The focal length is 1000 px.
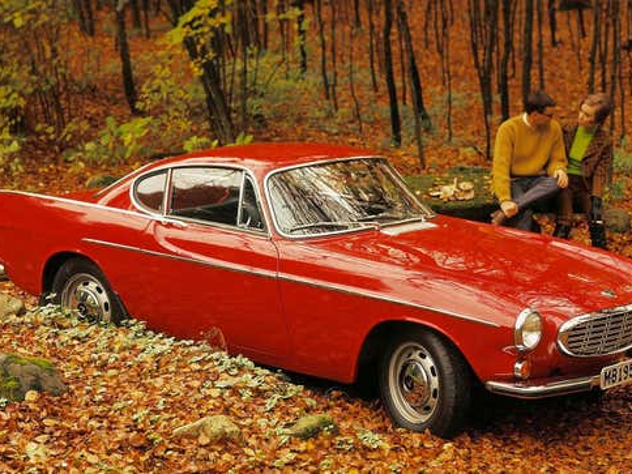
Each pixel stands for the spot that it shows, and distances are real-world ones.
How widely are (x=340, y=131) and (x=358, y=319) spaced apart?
12747 mm

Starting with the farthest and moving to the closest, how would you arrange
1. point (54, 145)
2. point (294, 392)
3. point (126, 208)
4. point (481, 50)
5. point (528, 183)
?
point (481, 50)
point (54, 145)
point (528, 183)
point (126, 208)
point (294, 392)

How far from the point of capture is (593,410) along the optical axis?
6.76 m

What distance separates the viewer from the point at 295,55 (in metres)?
23.3

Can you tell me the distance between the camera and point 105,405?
19.9 ft

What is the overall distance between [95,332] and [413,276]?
274 cm

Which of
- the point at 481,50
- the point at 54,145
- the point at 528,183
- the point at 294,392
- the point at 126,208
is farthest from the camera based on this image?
the point at 481,50

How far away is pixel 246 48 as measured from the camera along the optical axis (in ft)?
51.1

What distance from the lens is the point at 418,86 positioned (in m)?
18.8

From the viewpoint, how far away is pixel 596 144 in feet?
31.0

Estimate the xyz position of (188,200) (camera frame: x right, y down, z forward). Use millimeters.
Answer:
(-941, -271, 7398)

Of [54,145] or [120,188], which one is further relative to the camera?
[54,145]

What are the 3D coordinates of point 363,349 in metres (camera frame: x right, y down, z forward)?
(0.30, 0.70, 6.24)

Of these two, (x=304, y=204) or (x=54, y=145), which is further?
(x=54, y=145)

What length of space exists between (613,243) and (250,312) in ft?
20.2

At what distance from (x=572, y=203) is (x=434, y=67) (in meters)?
15.5

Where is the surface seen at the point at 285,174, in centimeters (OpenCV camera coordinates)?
(-22, -44, 705)

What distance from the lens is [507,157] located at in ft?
29.2

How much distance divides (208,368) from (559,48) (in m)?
21.4

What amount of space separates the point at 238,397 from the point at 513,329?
185cm

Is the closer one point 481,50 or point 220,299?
point 220,299

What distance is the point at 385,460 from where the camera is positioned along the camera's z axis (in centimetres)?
566

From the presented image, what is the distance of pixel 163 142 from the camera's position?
55.5 feet
